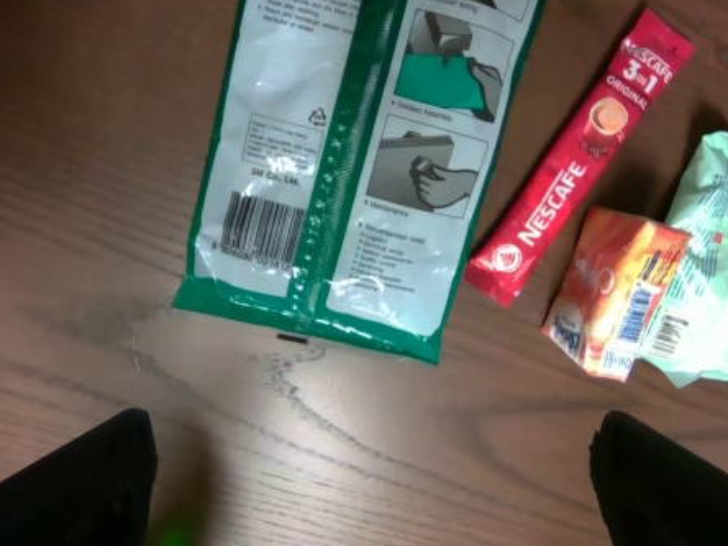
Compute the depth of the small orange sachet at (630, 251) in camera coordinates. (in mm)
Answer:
232 mm
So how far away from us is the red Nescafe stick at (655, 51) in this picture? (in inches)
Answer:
9.9 in
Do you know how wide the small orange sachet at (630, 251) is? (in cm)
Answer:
4.5 cm
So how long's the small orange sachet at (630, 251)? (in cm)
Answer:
7.1 cm
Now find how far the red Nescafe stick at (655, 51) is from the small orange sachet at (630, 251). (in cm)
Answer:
10.0 cm
